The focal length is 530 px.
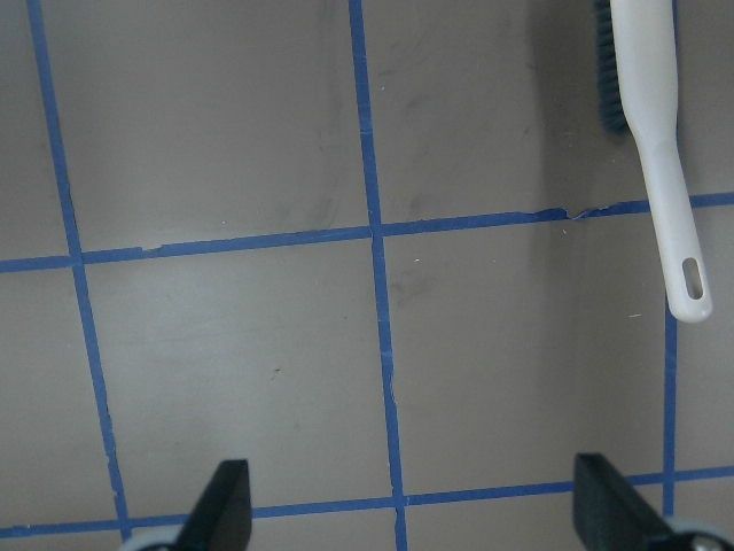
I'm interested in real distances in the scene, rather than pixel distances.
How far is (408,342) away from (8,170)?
350 mm

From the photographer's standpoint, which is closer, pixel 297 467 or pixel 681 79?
pixel 681 79

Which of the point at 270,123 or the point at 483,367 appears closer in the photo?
the point at 270,123

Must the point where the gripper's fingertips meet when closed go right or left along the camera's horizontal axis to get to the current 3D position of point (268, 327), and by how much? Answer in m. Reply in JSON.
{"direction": "left", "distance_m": 0.098}

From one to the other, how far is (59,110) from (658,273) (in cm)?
49.7

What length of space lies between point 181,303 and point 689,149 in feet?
1.401

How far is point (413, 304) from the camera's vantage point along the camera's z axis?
1.441ft

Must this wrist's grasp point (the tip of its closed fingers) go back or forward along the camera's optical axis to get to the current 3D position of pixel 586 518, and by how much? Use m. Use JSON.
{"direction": "back", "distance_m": 0.023}

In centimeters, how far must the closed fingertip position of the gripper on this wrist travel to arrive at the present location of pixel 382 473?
32.7

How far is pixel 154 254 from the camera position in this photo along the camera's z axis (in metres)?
0.431

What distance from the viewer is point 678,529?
47.4 centimetres

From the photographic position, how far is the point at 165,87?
1.341 ft

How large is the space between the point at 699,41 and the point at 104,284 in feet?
1.662

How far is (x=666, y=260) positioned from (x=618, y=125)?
120mm

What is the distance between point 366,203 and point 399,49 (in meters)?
0.119

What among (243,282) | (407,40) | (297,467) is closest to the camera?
(407,40)

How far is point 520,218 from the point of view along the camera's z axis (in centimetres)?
42.7

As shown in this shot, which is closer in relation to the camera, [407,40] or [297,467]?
[407,40]

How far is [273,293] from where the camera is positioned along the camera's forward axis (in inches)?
17.22

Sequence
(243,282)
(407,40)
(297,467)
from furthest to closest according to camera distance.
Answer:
(297,467)
(243,282)
(407,40)

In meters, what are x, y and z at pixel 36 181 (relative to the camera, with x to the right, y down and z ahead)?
(-0.269, -0.072, 0.421)

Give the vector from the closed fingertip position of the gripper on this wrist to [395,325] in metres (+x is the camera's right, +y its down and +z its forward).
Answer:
(0.007, -0.016, 0.283)

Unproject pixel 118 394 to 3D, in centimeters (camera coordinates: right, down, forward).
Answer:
(-21.8, 10.5, 45.3)

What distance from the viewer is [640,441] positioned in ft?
1.510

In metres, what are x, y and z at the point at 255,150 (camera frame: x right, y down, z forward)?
(-0.093, -0.095, 0.417)

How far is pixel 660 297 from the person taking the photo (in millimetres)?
439

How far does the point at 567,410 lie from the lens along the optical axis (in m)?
0.456
